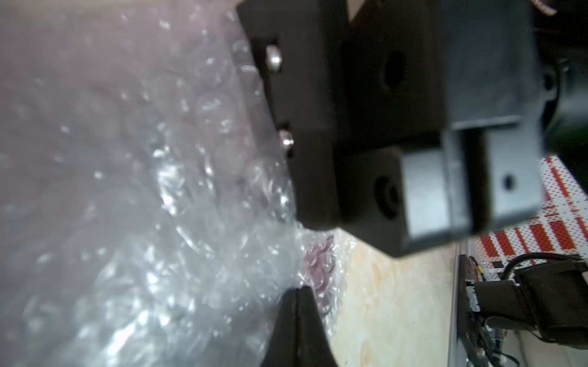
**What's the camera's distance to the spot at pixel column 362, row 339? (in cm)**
Maybe 14.9 centimetres.

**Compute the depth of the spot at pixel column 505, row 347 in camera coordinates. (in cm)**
Depth: 33.5 centimetres.

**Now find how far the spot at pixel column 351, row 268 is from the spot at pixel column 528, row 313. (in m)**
roughly 0.300 metres

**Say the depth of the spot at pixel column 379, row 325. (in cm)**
About 17.0 centimetres.

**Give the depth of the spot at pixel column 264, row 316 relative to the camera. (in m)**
I'd estimate 0.088 metres.

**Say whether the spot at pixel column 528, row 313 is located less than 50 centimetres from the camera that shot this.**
Yes

